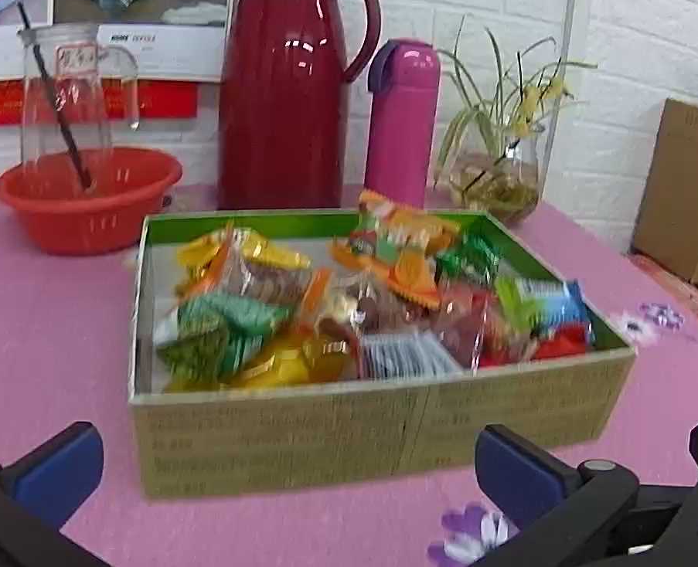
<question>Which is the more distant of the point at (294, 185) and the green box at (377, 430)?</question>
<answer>the point at (294, 185)</answer>
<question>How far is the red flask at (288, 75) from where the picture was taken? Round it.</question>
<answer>52cm</answer>
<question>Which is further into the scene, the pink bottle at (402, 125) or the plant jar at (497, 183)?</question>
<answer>the plant jar</answer>
